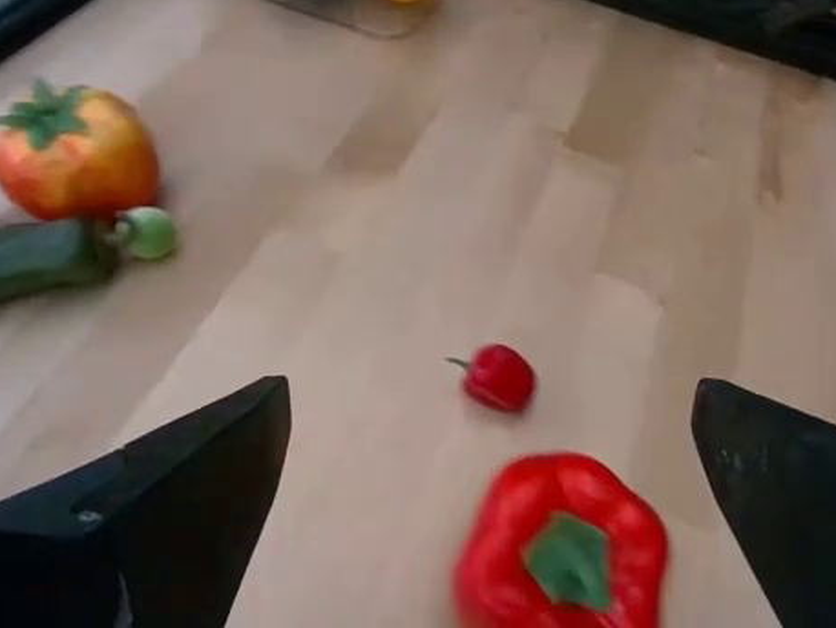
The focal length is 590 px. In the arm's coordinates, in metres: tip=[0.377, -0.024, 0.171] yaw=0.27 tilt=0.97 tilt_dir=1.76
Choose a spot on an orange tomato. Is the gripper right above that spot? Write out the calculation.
Orange tomato: pixel (72, 159)
Spot straight below the gripper: (416, 590)
Error right in the image ~ -0.185 m
Error up in the image ~ 0.184 m
Image right, in the arm's axes = (cos(yaw), sin(yaw)) = (cos(0.27), sin(0.27)) = (0.964, 0.267)
Image up, in the arm's axes = (-sin(yaw), cos(yaw)) = (-0.267, 0.964)
Move = error right * image right + error up * image up = -0.185 * (0.964, 0.267) + 0.184 * (-0.267, 0.964) = (-0.227, 0.128) m
Goal = tip + move = (0.377, -0.024) + (-0.227, 0.128) = (0.150, 0.104) m
Distance to move = sqrt((-0.227)**2 + 0.128**2) = 0.261 m
Lined up (within 0.02 m)? 0.261 >= 0.02, so no
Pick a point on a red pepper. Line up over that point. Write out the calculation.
Red pepper: pixel (563, 561)
Spot straight below the gripper: (416, 590)
Error right in the image ~ 0.043 m
Error up in the image ~ -0.003 m
Image right, in the arm's axes = (cos(yaw), sin(yaw)) = (cos(0.27), sin(0.27)) = (0.964, 0.267)
Image up, in the arm's axes = (-sin(yaw), cos(yaw)) = (-0.267, 0.964)
Move = error right * image right + error up * image up = 0.043 * (0.964, 0.267) + (-0.003) * (-0.267, 0.964) = (0.042, 0.009) m
Goal = tip + move = (0.377, -0.024) + (0.042, 0.009) = (0.419, -0.015) m
Distance to move = sqrt(0.042**2 + 0.009**2) = 0.043 m
Lined up before moving (within 0.02 m)? 0.043 >= 0.02, so no
